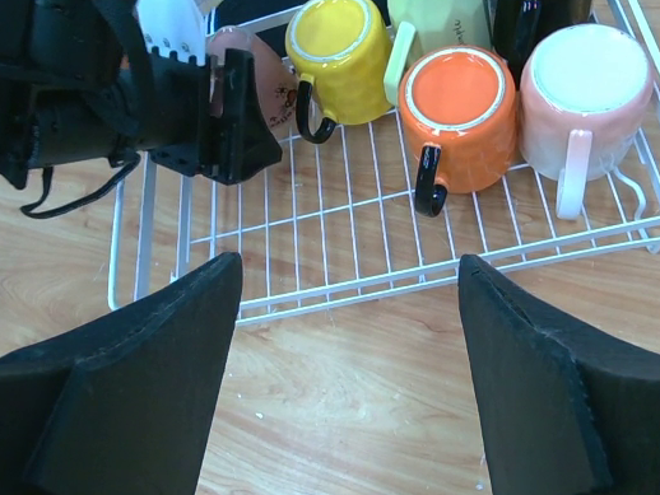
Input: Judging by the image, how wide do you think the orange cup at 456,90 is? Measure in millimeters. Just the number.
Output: 78
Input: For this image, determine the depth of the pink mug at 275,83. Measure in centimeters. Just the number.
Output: 44.2
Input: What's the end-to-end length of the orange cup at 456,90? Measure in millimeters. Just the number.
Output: 112
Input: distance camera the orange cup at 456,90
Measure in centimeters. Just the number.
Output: 35.0
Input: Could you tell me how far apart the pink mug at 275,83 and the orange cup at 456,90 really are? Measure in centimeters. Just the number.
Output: 17.4
